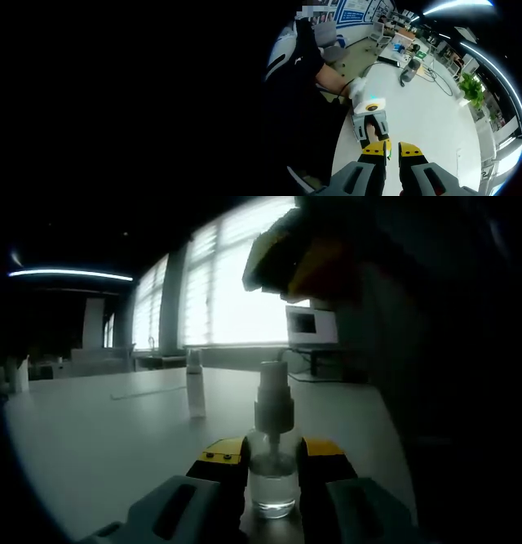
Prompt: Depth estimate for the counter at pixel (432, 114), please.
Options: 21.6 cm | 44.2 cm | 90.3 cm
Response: 44.2 cm

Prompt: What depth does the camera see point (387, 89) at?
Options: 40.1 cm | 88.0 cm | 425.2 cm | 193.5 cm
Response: 40.1 cm

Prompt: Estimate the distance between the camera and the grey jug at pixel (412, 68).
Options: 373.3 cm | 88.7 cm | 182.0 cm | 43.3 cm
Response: 43.3 cm

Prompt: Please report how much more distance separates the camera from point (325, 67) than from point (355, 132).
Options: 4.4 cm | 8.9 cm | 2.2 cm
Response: 8.9 cm

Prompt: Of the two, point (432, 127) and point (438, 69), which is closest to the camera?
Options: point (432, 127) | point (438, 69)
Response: point (432, 127)

